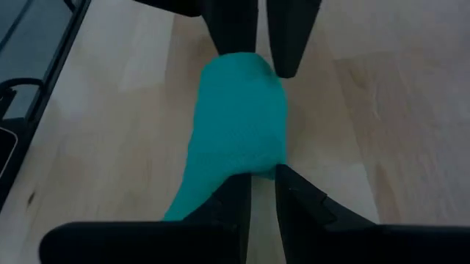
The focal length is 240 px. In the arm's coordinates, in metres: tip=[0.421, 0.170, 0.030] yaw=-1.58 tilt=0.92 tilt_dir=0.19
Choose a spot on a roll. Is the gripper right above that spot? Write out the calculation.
Roll: at (239, 111)
Going straight down, the gripper lands at: (260, 174)
Gap right in the picture ≈ -0.005 m
Gap up in the picture ≈ 0.025 m
Picture right, in the arm's axes = (cos(yaw), sin(yaw)) = (cos(-1.58), sin(-1.58)) = (-0.009, -1.000)
Picture up, in the arm's axes = (-sin(yaw), cos(yaw)) = (1.000, -0.009)
Move = gap right × picture right + gap up × picture up = -0.005 × (-0.009, -1.000) + 0.025 × (1.000, -0.009) = (0.025, 0.005) m
Target = tip + move = (0.421, 0.170) + (0.025, 0.005) = (0.446, 0.175) m
Distance to move = √(0.025² + 0.005²) = 0.025 m
Lined up (within 0.02 m)? 0.025 ≥ 0.02, so no
